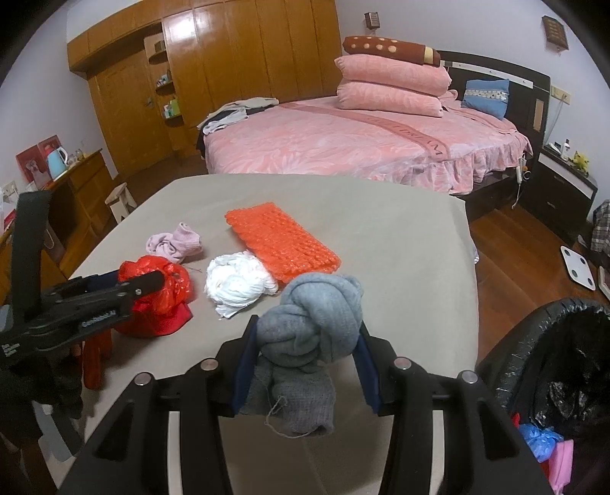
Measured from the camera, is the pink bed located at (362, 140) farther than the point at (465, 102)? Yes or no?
No
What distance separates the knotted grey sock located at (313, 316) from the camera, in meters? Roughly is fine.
0.10 m
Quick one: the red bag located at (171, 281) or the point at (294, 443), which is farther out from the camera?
The red bag located at (171, 281)
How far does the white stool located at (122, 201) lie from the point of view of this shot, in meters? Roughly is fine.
1.45 m
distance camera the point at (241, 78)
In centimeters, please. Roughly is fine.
219 cm
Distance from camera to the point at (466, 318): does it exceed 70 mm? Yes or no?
Yes
